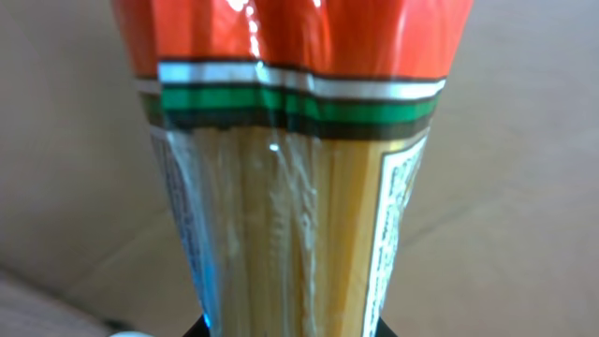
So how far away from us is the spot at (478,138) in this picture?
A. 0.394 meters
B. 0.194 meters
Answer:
B.
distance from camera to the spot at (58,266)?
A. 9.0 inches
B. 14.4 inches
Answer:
A.
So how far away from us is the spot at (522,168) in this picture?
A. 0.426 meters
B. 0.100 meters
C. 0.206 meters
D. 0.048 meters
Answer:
C.
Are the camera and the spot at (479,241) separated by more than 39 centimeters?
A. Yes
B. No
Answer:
B.
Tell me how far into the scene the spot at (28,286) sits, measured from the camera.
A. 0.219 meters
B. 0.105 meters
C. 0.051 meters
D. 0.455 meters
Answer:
A.
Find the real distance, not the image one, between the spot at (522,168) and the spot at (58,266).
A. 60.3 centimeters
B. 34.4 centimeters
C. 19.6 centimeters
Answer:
B.
